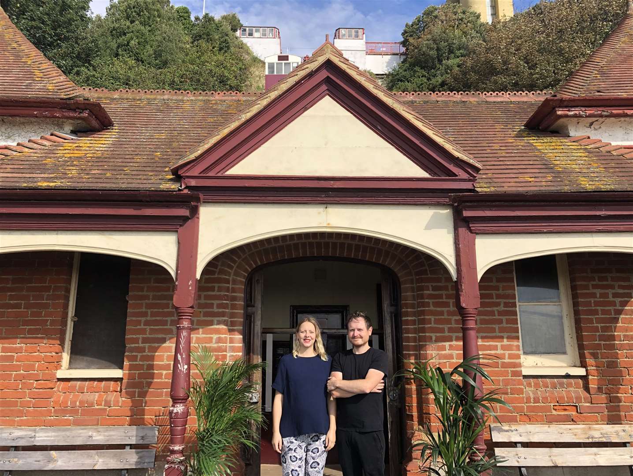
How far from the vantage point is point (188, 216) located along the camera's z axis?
5.13 metres

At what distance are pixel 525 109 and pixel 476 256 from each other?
16.6 feet

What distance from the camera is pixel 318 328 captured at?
4.19m

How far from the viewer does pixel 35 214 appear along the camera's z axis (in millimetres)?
5164

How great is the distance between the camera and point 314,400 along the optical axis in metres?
3.90

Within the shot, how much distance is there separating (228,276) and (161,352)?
128 cm

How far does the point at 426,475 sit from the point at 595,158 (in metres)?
4.73

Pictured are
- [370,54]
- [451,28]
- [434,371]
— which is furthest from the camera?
[370,54]

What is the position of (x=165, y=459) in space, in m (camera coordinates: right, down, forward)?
(-1.80, 2.63, 5.64)

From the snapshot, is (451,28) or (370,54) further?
(370,54)

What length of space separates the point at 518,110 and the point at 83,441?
8.68 metres

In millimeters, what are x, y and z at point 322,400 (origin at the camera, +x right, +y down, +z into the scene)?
(53, 1346, 3934)

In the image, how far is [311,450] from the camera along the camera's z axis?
3.91m

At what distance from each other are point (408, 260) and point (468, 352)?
6.14 feet

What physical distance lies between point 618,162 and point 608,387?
293 cm

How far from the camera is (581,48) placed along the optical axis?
22391mm

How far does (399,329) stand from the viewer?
6.61 meters

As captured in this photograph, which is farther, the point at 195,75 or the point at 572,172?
the point at 195,75

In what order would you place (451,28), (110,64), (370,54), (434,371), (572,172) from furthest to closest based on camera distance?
(370,54) > (451,28) > (110,64) > (572,172) > (434,371)

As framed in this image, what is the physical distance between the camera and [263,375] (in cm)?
971

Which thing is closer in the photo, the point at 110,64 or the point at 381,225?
the point at 381,225

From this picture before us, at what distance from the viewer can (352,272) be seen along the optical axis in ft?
31.7

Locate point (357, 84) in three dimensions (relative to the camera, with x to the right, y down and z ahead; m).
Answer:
(0.48, -1.83, 5.66)
